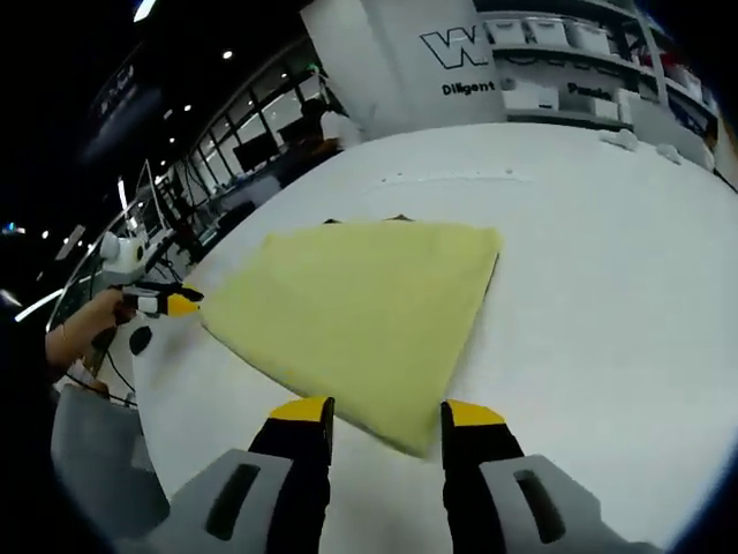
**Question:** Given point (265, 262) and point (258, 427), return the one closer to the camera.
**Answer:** point (258, 427)

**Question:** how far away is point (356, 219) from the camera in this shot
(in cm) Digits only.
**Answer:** 34.2

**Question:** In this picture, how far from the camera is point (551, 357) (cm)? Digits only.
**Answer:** 12.1

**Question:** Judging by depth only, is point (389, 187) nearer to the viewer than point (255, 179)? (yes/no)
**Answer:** yes

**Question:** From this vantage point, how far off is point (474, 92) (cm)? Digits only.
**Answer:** 165.4

